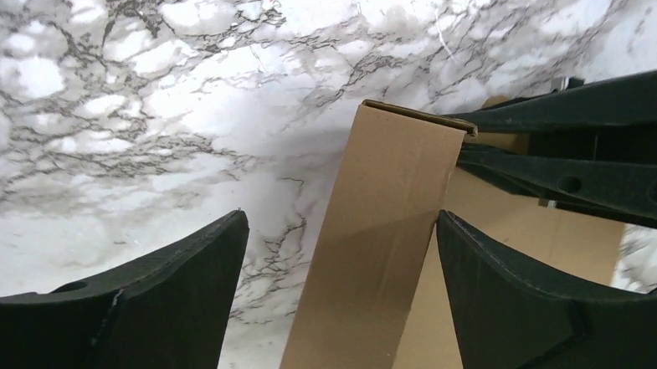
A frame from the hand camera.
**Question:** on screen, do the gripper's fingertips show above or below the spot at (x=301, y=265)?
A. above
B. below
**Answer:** A

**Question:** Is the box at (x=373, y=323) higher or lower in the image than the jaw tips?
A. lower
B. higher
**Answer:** A

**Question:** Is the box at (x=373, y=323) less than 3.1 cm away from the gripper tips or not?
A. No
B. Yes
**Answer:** A

